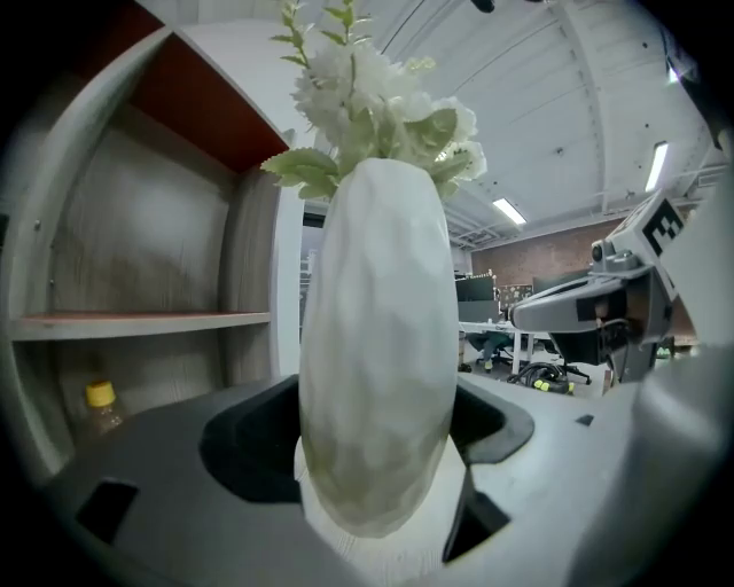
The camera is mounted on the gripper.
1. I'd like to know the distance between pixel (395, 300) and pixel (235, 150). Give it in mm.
359
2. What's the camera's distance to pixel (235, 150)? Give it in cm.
19.8
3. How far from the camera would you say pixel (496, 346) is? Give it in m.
2.071
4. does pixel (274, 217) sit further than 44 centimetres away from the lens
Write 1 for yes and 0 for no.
0
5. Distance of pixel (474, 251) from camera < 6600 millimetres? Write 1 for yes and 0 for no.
1
